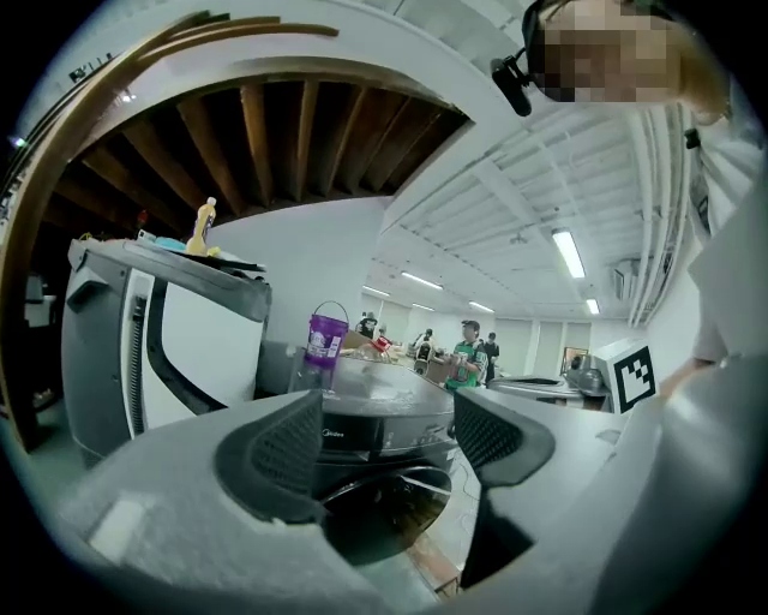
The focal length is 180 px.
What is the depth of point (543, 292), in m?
3.28
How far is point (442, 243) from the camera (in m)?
2.93
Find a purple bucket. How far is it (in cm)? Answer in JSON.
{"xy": [327, 332], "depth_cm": 66.8}
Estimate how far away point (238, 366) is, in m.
0.42
